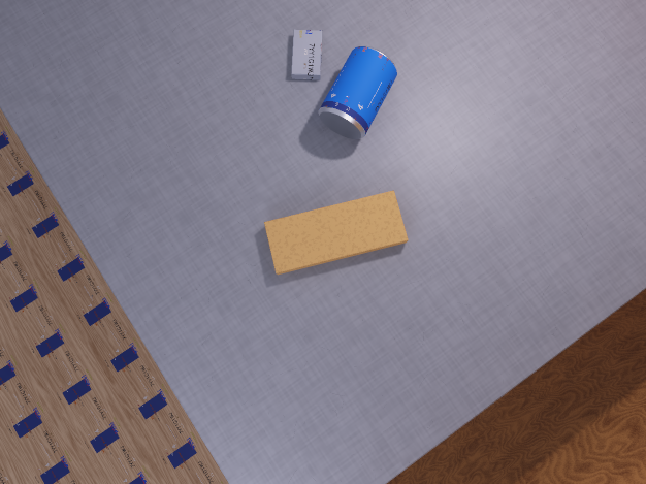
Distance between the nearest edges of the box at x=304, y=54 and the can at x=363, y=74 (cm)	3.3
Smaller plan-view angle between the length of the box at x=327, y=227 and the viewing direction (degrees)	80
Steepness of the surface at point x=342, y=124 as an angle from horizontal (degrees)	90
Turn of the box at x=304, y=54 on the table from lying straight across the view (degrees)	88
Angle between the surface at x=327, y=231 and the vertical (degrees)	90
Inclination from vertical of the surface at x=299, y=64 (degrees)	90
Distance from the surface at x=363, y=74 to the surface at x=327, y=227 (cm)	21.2
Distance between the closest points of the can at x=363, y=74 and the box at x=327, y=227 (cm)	8.4
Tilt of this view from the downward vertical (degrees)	10
